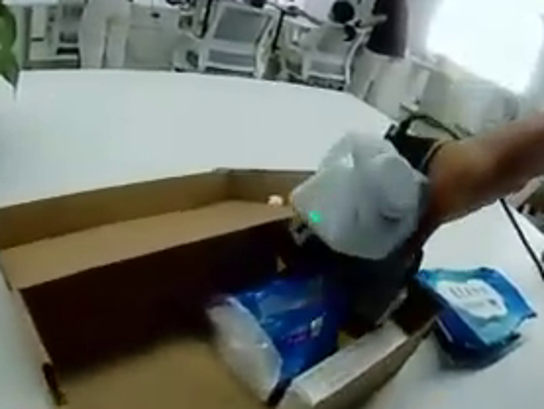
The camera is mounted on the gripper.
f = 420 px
- Range to point 136,256, in centimetres? Leave out the unit.
= 27.4
- How far is the shoe box at 156,317 from me, looking through this camera, in centimetres? Leave out the unit.
= 31.7
- What distance is point 156,105 from the camera at, in centimetres? Leave out the unit.
= 80.1
